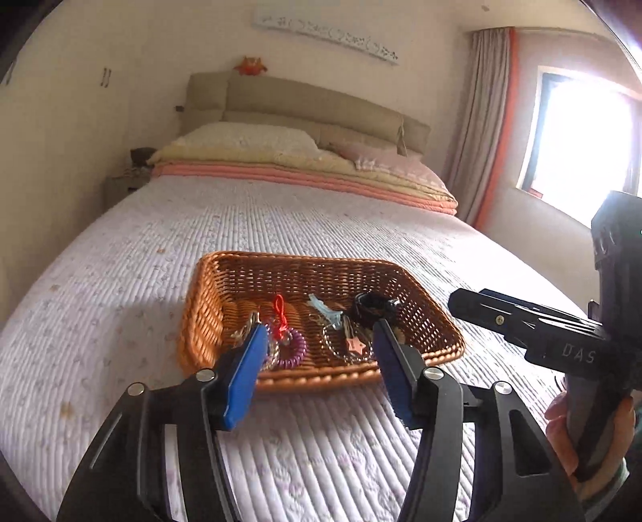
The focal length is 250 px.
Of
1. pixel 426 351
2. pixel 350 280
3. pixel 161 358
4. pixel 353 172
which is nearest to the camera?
pixel 161 358

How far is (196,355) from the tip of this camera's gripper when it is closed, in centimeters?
9.8

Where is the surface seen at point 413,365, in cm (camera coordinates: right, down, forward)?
(3.6, 3.9, 8.6)

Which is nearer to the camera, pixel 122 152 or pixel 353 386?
pixel 353 386

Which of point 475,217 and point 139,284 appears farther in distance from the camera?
point 475,217

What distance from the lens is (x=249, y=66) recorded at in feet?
4.015

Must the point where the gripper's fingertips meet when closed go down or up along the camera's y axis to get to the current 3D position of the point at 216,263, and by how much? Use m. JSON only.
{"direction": "up", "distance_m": 0.038}

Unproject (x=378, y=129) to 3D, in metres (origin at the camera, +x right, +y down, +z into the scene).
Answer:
(0.435, -1.021, 1.619)

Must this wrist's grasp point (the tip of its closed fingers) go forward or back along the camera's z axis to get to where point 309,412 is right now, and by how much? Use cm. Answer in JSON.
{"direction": "forward", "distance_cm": 6.8}

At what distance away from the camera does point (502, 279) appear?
632 millimetres

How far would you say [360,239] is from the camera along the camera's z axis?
2.016ft

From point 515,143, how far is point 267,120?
1938 millimetres

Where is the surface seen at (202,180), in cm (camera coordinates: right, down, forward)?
(-47.1, -33.9, 86.4)

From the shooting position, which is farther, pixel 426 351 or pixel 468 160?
pixel 468 160

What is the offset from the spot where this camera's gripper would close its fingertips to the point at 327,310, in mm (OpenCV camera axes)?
(8, 19, 164)

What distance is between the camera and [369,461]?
0.161m

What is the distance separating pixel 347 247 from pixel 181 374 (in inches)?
16.98

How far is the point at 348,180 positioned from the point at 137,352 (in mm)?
1139

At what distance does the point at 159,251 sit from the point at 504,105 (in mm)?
2451

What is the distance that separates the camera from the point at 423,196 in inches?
52.39

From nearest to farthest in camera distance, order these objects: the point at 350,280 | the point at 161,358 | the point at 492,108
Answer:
the point at 161,358
the point at 350,280
the point at 492,108

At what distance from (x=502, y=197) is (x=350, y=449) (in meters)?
2.156

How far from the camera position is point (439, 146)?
1.935 meters

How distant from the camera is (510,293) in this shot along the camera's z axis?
1.816 ft

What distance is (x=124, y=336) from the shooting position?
0.673 feet

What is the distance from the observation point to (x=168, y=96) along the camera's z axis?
1.205 m

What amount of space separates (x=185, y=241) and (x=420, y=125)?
2.007 meters
